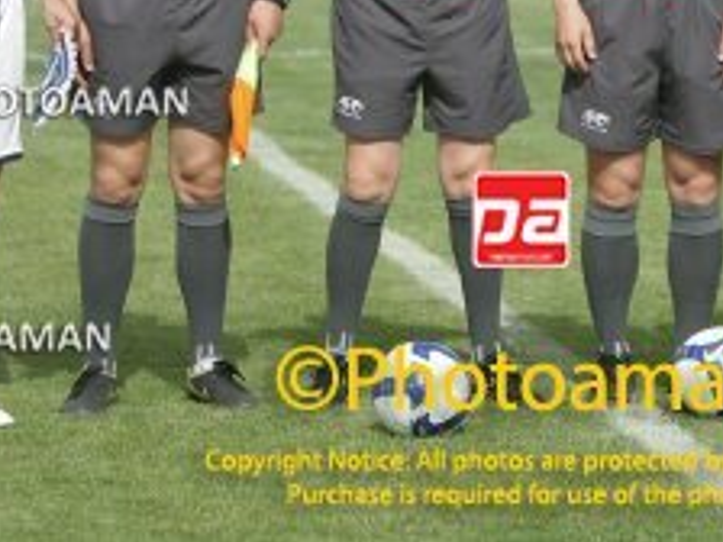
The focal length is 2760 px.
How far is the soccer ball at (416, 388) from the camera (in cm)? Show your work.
Endpoints: (371, 391), (474, 391)
Actual size ≈ 27.8 cm
Size in the image = 474 - 371 = 103 px
Distance from the camera = focal length * actual size / size in the image = 2760 * 27.8 / 103 = 744.9 cm
